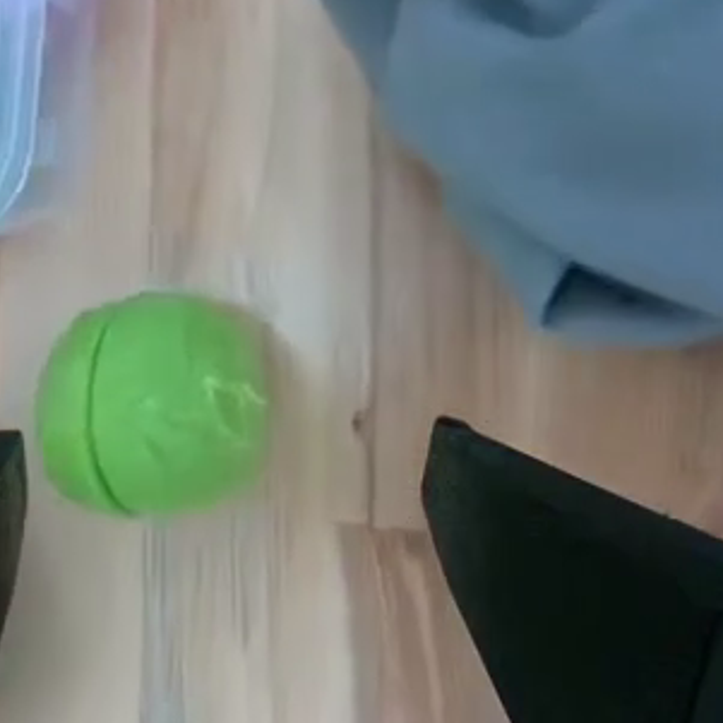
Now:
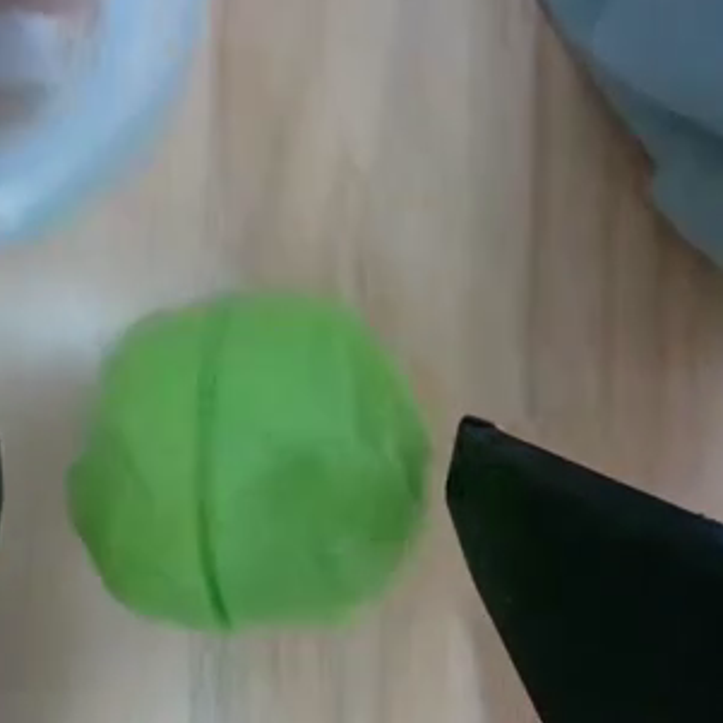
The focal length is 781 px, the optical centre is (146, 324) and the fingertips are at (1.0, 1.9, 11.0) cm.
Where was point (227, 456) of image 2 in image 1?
[103, 400]
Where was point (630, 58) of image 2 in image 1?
[398, 122]
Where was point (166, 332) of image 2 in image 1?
[85, 321]
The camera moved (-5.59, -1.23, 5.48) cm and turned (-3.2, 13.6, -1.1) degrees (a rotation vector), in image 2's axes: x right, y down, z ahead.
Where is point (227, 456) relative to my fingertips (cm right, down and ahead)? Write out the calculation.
Match in image 1: (103, 400)
Lens distortion: small
With the camera's turn undone = (103, 400) rotated by (3.2, -13.6, 1.1) degrees = (-90, 356)
Disparity in x = -90 - 227 = -317 px
Pixels from centre = -90 - 146 = -236 px
Depth = (focal length × move right - pixels from centre × move ahead) / disparity = (781 × (-5.59) - (-236) × 5.48) / (-317) = (-4365.79 - (-1293.28)) / (-317) = -3072.51 / (-317) = 9.7 cm
Right of the camera = (x - centre x) × depth / focal length = (227 - 146) × 9.7 / 781 = 1.0 cm
Down from the camera = (y - centre y) × depth / focal length = (456 - 324) × 9.7 / 781 = 1.6 cm
Offset = (right, down, depth) - fingertips = (1.0, 1.6, 9.7) - (1.0, 1.9, 11.0) = (0.0, -0.3, -1.3) cm
If I closed now, would that point be between the fingertips? yes
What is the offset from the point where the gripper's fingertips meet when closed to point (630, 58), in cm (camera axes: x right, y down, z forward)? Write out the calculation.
Match in image 1: (398, 122)
Lens distortion: small
With the camera's turn undone = (398, 122) rotated by (3.2, -13.6, 1.1) degrees = (211, 88)
Disparity in x = 211 - 630 = -419 px
Pixels from centre = 211 - 146 = 65 px
Depth = (focal length × move right - pixels from centre × move ahead) / disparity = (781 × (-5.59) - 65 × 5.48) / (-419) = (-4365.79 - 356.2) / (-419) = -4721.99 / (-419) = 11.3 cm
Right of the camera = (x - centre x) × depth / focal length = (630 - 146) × 11.3 / 781 = 7.0 cm
Down from the camera = (y - centre y) × depth / focal length = (58 - 324) × 11.3 / 781 = -3.8 cm
Offset = (right, down, depth) - fingertips = (7.0, -3.8, 11.3) - (1.0, 1.9, 11.0) = (6.0, -5.7, 0.3) cm
If I closed now, would that point be between the fingertips? no
